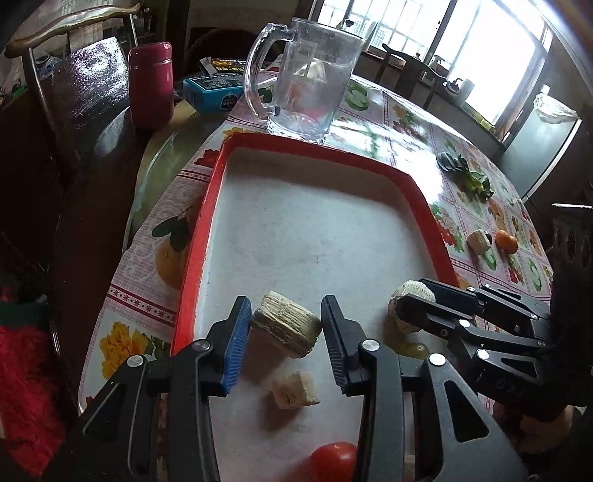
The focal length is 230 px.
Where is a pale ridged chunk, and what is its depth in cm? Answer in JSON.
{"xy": [285, 328], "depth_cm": 11.1}
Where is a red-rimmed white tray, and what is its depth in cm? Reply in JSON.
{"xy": [208, 223], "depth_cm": 14.7}
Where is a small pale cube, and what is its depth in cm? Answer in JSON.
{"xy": [295, 389], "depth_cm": 9.8}
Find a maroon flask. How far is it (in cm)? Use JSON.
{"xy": [150, 83], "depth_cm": 21.7}
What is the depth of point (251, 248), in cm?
16.4
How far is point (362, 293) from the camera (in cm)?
16.5
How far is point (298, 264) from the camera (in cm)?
16.6
